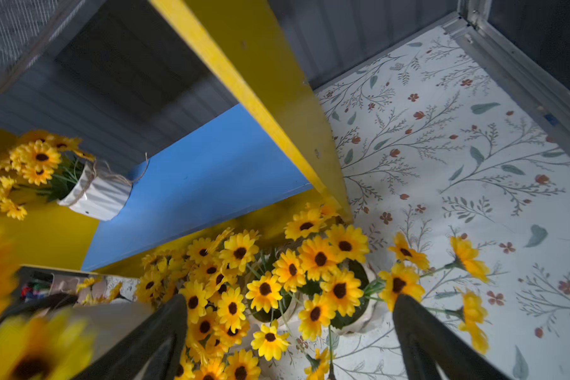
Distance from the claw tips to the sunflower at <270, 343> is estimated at 15.0 centimeters.
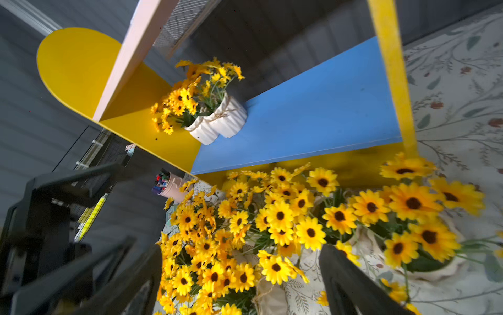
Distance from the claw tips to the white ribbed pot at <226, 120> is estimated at 36.9 centimeters.
